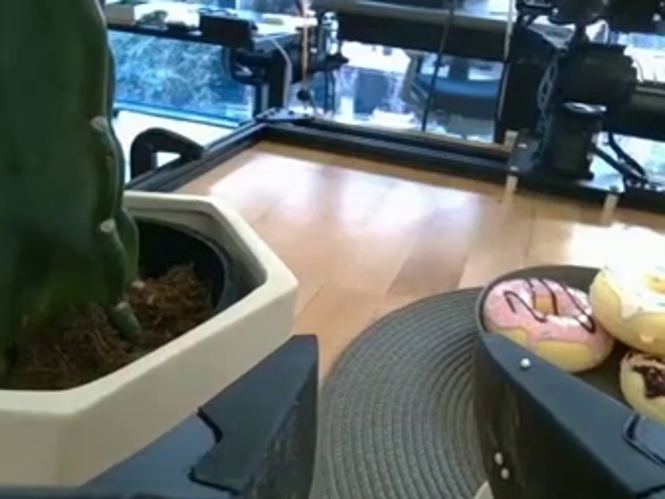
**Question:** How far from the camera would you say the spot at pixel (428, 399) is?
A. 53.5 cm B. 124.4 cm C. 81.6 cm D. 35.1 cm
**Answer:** D.

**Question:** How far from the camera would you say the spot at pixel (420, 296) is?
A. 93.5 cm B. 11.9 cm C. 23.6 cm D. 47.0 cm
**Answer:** D.

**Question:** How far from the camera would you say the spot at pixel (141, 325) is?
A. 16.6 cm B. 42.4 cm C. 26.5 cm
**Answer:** A.

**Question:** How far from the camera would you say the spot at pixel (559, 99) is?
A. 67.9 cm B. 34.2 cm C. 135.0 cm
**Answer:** A.

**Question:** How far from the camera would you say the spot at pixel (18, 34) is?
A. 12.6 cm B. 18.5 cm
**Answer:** A.

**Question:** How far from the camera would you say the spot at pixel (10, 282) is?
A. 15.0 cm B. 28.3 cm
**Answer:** A.

